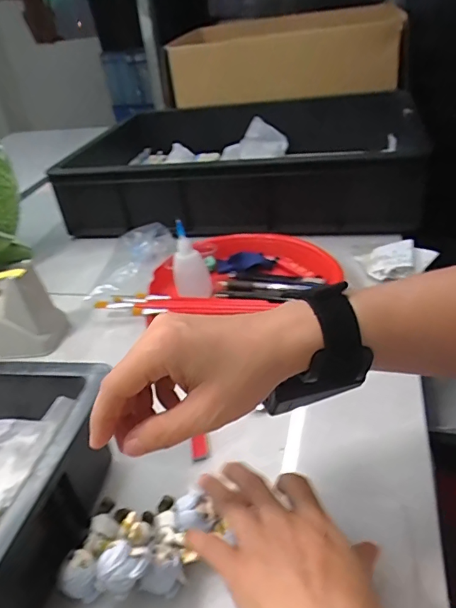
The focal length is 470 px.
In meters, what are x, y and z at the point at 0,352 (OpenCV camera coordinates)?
(-0.273, 0.058, 0.563)

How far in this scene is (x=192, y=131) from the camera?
3.339ft

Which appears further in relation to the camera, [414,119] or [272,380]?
[414,119]

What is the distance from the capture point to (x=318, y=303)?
27.0cm

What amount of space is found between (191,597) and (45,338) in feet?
1.131

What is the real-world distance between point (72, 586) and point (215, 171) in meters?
0.539

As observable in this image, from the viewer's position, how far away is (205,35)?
4.249 ft

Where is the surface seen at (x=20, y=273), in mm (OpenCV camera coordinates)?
(-232, -34, 526)

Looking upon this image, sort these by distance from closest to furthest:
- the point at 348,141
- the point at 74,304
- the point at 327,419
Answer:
the point at 327,419 → the point at 74,304 → the point at 348,141

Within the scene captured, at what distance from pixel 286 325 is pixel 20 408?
28.4 cm

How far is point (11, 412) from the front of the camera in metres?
0.426

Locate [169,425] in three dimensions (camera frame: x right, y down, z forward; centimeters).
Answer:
(-3.2, 6.7, 25.8)

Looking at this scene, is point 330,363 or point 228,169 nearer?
point 330,363

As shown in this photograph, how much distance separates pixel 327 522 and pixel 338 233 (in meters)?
0.508

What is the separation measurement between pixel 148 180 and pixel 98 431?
1.735ft

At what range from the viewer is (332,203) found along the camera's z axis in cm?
69.3

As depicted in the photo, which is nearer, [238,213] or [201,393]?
[201,393]

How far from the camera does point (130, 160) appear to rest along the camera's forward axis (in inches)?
42.54

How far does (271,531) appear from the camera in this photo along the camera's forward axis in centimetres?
26.9

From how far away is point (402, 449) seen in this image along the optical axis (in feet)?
1.287

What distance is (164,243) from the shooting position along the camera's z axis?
738 millimetres

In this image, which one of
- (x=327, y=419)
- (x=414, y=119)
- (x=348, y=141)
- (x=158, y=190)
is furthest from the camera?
(x=348, y=141)

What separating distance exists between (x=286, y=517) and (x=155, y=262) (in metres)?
0.460
